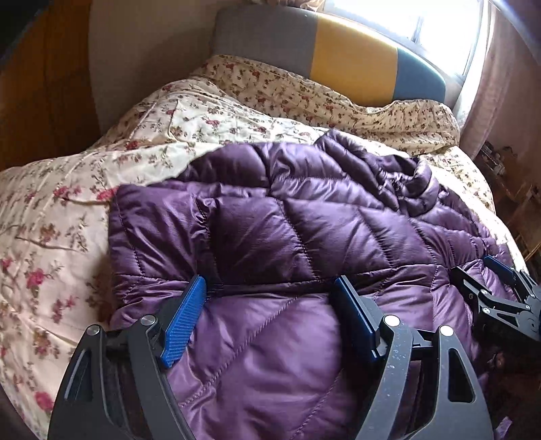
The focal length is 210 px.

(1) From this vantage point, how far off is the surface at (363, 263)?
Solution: About 114 millimetres from the camera.
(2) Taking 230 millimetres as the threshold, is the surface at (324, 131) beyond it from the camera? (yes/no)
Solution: Yes
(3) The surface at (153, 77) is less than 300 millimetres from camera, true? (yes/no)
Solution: No
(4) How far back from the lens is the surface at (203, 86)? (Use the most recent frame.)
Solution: The depth is 490 millimetres.
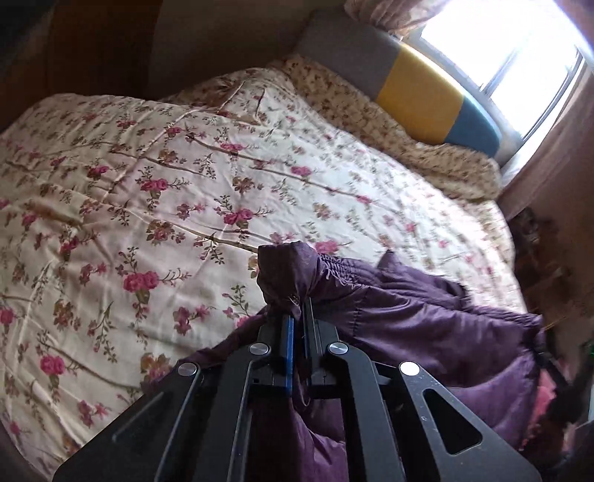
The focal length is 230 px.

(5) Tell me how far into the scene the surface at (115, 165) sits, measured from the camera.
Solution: Approximately 198 millimetres.
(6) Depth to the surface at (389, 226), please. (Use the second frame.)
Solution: Around 324 millimetres.
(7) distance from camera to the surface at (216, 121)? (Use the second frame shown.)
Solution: Approximately 298 millimetres.
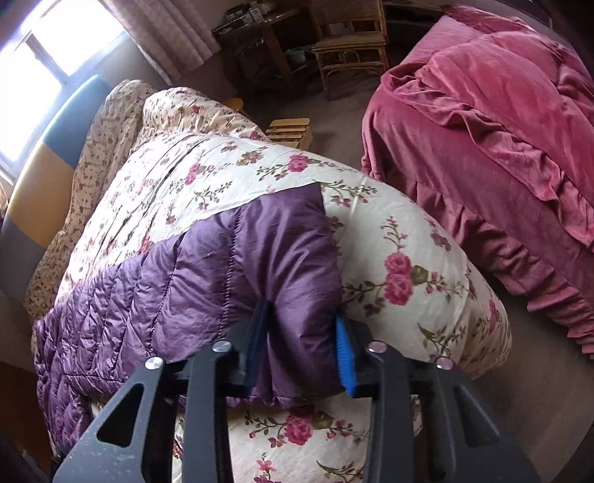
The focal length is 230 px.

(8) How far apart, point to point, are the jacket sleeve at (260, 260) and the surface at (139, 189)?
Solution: About 281 millimetres, straight-line.
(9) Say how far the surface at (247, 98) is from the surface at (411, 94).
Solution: About 1410 millimetres, straight-line.
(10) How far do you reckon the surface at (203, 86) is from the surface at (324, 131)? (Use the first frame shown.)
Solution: Roughly 376 millimetres in a straight line.
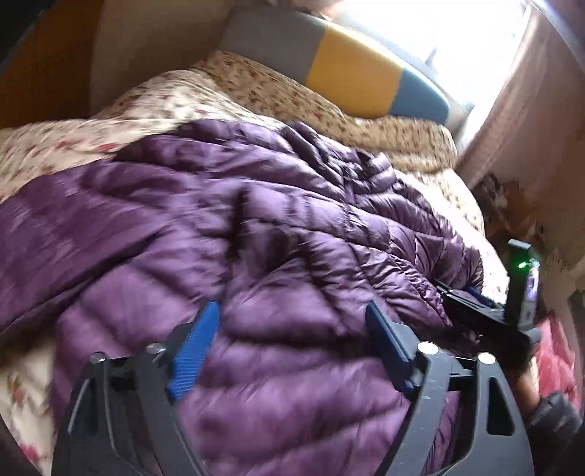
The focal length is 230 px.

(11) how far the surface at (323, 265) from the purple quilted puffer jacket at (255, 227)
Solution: Best guess: 55 millimetres.
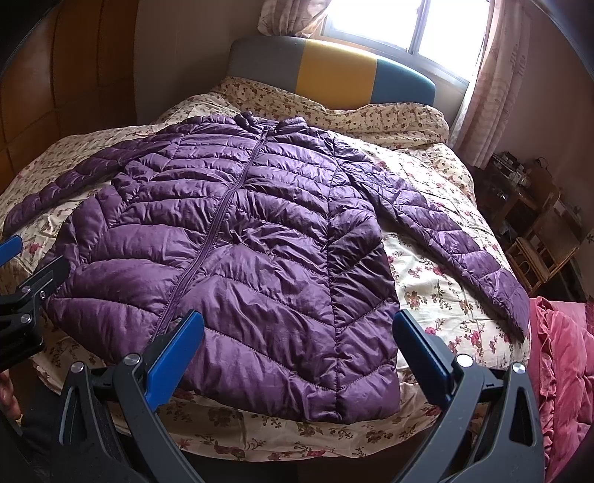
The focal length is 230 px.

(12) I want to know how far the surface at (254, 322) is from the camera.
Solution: 175 millimetres, roughly.
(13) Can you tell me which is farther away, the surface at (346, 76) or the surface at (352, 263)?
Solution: I think the surface at (346, 76).
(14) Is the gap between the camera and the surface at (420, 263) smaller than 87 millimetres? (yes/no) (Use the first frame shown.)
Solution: No
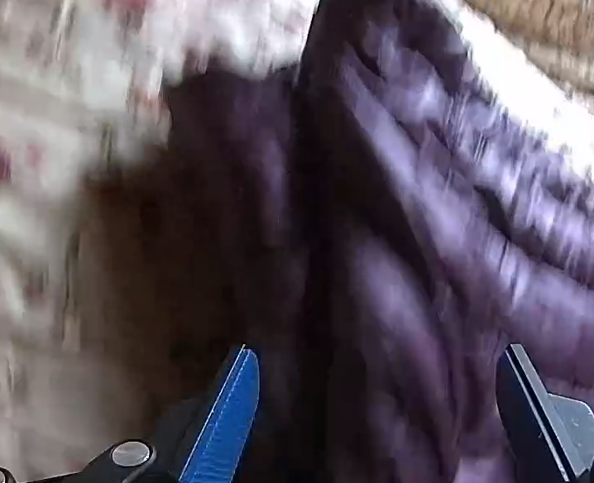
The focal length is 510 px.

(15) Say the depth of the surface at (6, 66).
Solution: Maybe 188 millimetres.
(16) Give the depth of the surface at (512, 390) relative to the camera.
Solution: About 99 millimetres.
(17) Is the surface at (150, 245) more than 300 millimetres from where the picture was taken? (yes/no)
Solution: No
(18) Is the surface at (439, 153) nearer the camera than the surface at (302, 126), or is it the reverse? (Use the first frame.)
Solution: It looks like the surface at (302, 126) is nearer.
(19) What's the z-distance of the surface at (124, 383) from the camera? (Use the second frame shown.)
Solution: Depth: 108 millimetres.
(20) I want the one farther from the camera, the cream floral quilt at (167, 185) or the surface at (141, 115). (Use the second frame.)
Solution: Probably the surface at (141, 115).
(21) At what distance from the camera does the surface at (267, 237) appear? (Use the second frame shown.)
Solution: Somewhere near 227 millimetres.
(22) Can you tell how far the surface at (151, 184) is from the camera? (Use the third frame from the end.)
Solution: About 144 millimetres from the camera.
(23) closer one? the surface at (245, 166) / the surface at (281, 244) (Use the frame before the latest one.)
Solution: The closer one is the surface at (281, 244).
